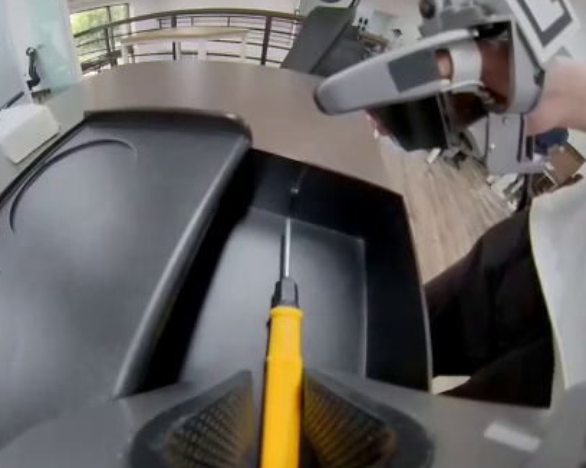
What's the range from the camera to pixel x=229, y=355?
Depth: 10.7cm.
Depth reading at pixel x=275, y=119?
It's 32.2cm away.
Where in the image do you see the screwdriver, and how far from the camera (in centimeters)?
x=282, y=375, 8.9cm
